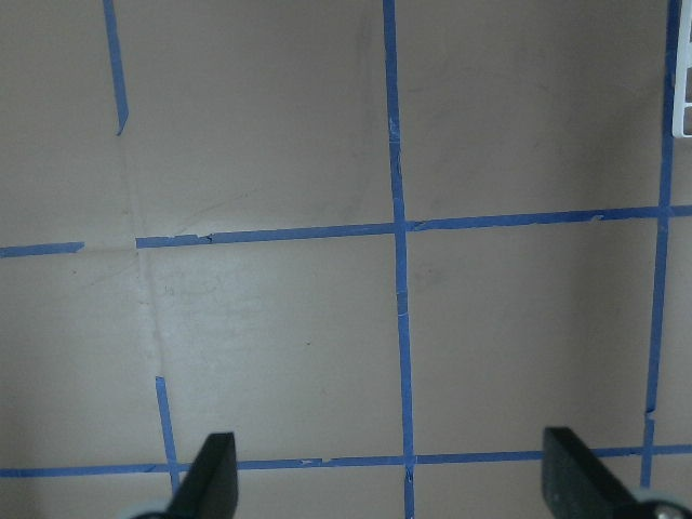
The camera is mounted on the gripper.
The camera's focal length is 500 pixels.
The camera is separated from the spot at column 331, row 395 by 19.8 in.
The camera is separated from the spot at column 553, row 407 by 19.5 in.
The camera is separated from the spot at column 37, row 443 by 20.8 in.
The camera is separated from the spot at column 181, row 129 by 18.0 in.
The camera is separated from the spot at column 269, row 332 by 19.4 in.
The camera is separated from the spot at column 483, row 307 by 18.8 in.
